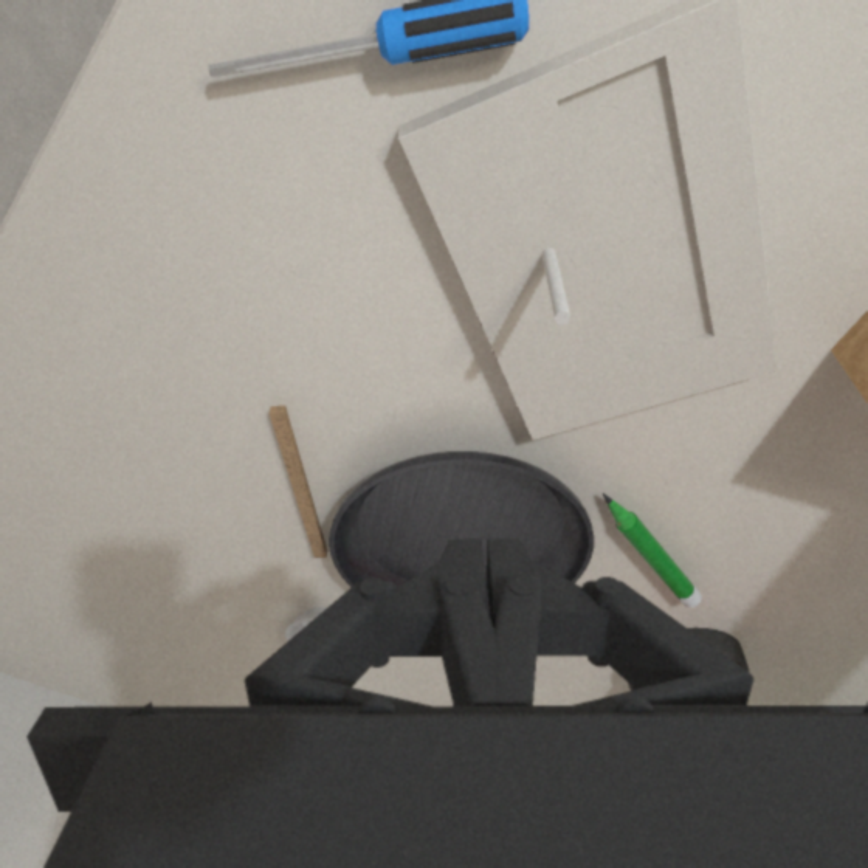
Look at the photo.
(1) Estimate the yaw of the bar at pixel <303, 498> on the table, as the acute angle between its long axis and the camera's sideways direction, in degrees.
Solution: 86°
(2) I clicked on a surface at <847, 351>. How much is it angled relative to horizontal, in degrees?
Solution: 90°
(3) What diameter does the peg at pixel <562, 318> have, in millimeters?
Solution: 6 millimeters
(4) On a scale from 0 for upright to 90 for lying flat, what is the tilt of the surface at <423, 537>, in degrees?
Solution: 90°
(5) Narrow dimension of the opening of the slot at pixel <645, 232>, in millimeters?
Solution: 38 millimeters
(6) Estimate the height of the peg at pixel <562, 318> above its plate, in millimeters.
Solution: 48 millimeters
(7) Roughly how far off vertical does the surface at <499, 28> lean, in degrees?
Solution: 84°
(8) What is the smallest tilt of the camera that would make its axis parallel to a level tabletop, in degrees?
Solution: 47°
